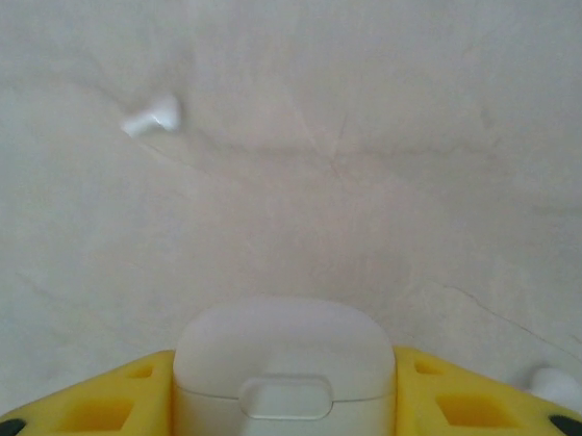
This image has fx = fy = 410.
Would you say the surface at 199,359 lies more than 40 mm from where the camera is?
Yes
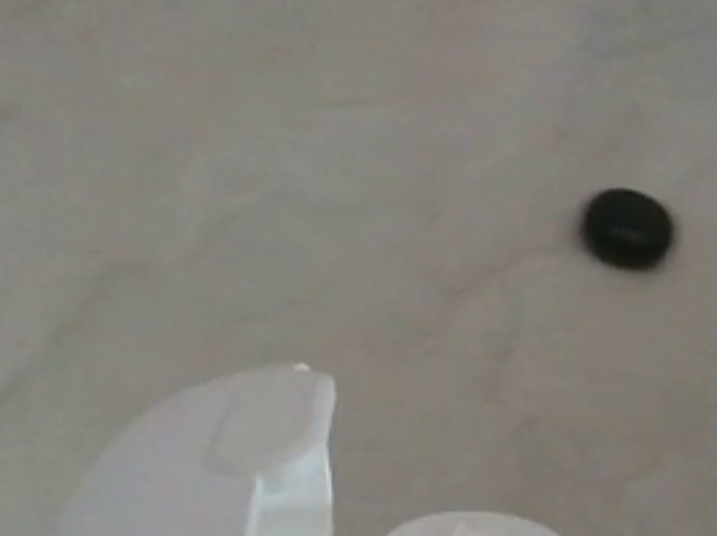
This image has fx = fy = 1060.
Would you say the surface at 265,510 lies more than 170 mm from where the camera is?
No
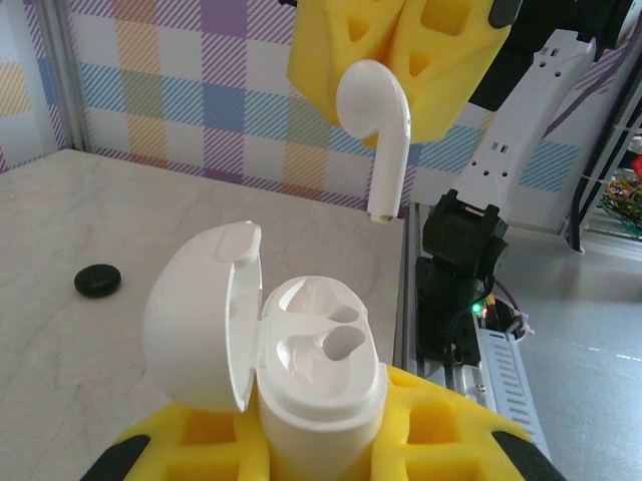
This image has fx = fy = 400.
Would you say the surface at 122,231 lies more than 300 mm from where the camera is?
Yes
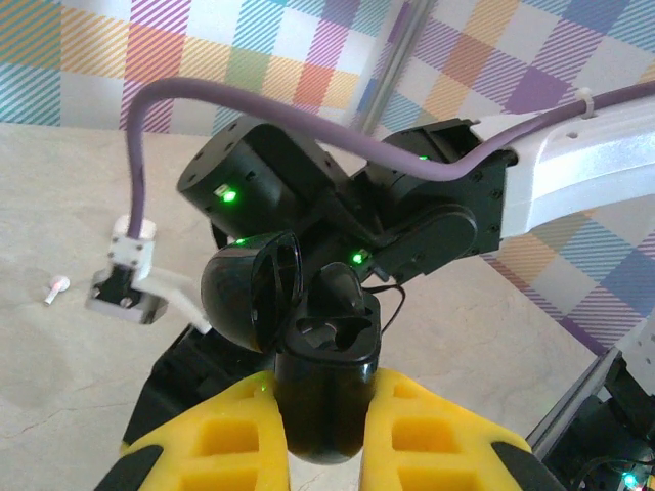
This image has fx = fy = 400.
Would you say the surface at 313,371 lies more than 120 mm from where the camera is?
No
